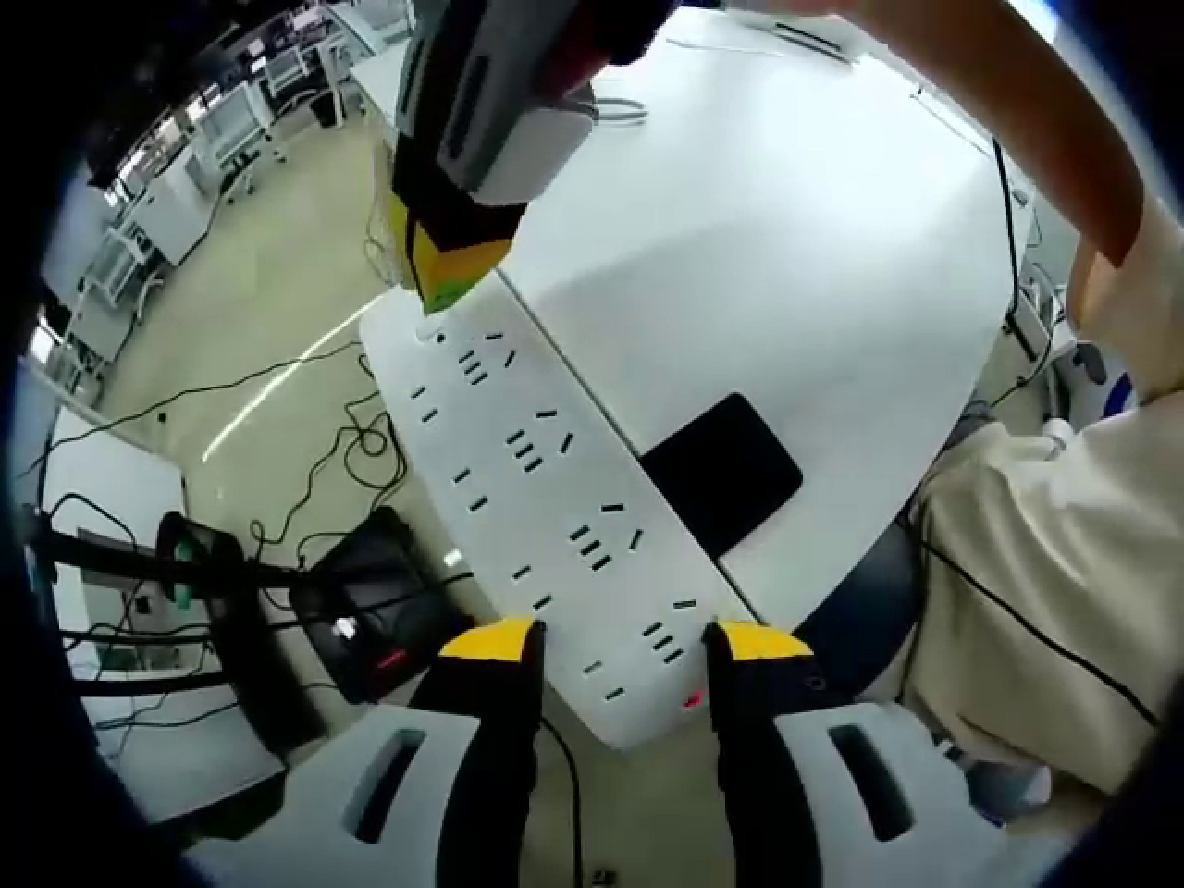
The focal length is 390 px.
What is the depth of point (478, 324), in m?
0.153
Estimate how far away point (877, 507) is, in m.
0.153
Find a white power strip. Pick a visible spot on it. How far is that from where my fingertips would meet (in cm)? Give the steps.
Where the fingertips would meet: at (609, 594), depth ≈ 12.4 cm
White power strip: at (574, 544), depth ≈ 13.0 cm
Forward = object depth − fingertip depth = 13.0 − 12.4 = 0.6 cm
Right of the fingertips ≈ -1.2 cm
Down from the fingertips ≈ -1.6 cm
Distance = √(forward² + right² + down²) = √(0.6² + (-1.2)² + (-1.6)²) = 2.1 cm
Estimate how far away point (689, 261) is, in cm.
18.6
